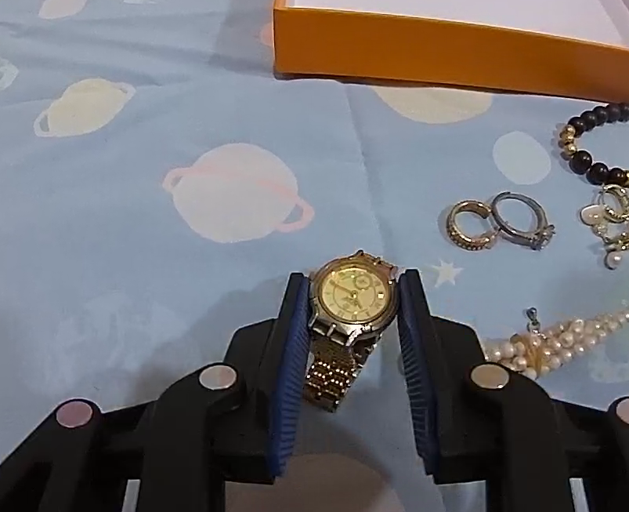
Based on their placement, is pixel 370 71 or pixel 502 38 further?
pixel 370 71

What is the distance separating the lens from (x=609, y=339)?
136 millimetres

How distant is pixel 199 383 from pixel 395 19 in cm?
13.9

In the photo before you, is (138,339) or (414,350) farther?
(138,339)

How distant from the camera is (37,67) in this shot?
0.188m

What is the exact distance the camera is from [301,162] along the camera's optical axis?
0.167 meters

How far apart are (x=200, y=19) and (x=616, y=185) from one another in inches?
7.72

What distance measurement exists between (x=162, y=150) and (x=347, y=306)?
9.7cm

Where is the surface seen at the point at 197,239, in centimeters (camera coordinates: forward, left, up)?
(15.3, 3.8, 0.5)

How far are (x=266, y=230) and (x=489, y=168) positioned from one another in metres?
0.083

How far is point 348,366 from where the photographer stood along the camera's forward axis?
4.60 inches

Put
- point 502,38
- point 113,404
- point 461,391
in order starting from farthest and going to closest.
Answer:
point 502,38
point 113,404
point 461,391

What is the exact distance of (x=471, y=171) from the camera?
0.545 ft

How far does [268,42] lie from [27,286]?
140mm

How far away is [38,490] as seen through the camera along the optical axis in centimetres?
5.8

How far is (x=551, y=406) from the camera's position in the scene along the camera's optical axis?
69mm

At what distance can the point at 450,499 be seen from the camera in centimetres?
11.8

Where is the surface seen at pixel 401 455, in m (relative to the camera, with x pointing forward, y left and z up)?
(0.125, -0.023, -0.056)

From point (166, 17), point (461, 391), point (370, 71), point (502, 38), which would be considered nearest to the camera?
point (461, 391)

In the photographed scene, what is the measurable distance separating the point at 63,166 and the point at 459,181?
0.147 metres

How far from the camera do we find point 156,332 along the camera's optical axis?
13.9cm

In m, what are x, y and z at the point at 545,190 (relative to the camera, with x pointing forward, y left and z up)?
(0.163, -0.085, 0.022)
